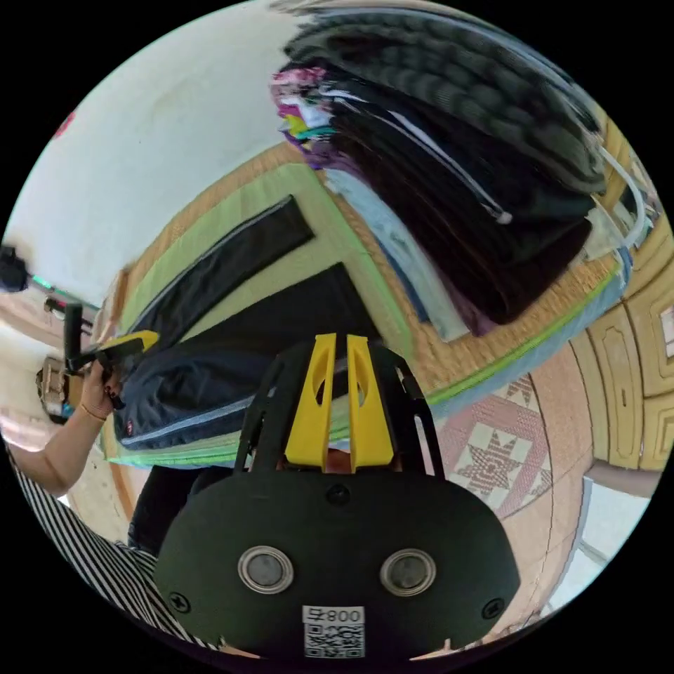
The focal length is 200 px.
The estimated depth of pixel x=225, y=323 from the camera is 0.348m.
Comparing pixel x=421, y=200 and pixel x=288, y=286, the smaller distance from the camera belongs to pixel x=421, y=200.
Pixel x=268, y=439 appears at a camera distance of 0.062m.
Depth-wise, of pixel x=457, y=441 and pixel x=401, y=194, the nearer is pixel x=401, y=194.
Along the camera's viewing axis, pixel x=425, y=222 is 0.184m out.
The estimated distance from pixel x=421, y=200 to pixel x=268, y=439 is 0.246m.
